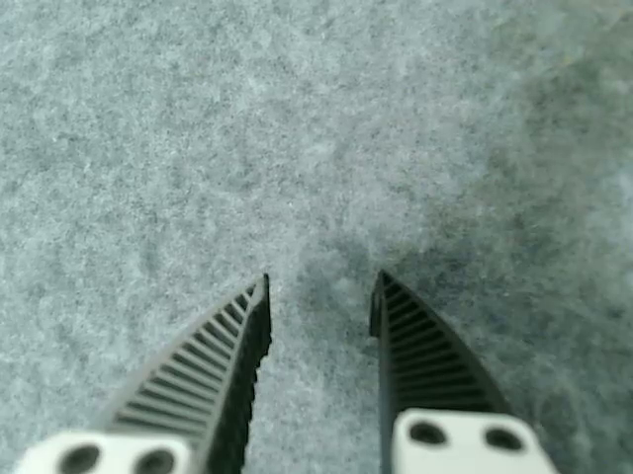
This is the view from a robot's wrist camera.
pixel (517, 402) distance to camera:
12.7 cm
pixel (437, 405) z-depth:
8.3 cm
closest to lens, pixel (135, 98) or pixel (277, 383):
pixel (277, 383)
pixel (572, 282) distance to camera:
12.7 cm
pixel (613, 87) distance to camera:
13.0 cm
